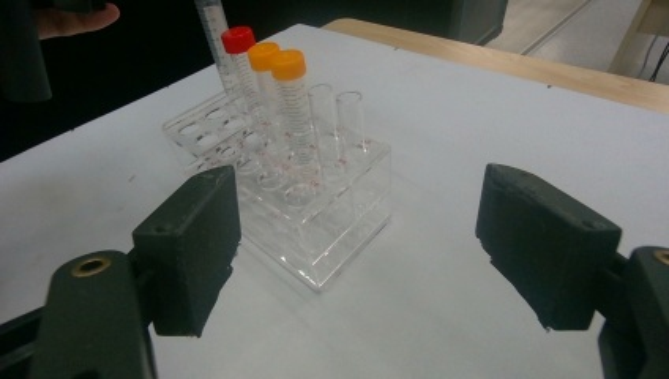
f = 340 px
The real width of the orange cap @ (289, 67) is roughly 19 millimeters.
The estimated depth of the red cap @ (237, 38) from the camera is 221 millimeters.
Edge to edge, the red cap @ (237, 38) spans 20 millimeters.
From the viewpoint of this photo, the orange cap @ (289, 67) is 199 millimeters away.
